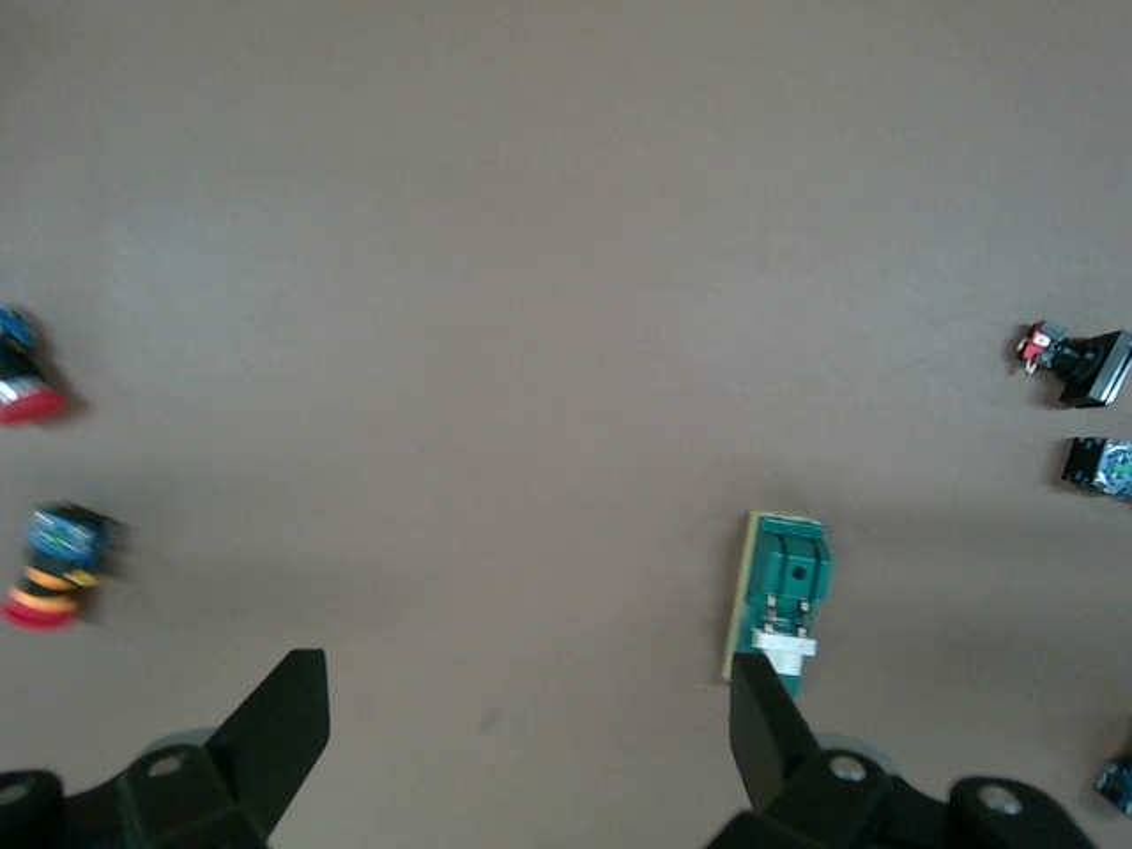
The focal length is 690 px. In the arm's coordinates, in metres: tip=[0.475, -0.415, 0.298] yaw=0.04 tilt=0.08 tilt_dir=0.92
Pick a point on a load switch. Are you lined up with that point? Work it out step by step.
Load switch: at (786, 595)
Going straight down, the gripper lands at: (536, 509)
Offset right in the picture: about 0.158 m
Offset up in the picture: about -0.051 m
Picture right, in the arm's axes = (cos(yaw), sin(yaw)) = (cos(0.04), sin(0.04)) = (0.999, 0.040)
Picture up, in the arm's axes = (-sin(yaw), cos(yaw)) = (-0.040, 0.999)
Move = offset right * picture right + offset up * picture up = 0.158 * (0.999, 0.040) + (-0.051) * (-0.040, 0.999) = (0.160, -0.045) m
Goal = tip + move = (0.475, -0.415) + (0.160, -0.045) = (0.635, -0.460) m
Length of the move = sqrt(0.160^2 + (-0.045)^2) = 0.166 m
Lined up (within 0.02 m)? 0.166 >= 0.02, so no
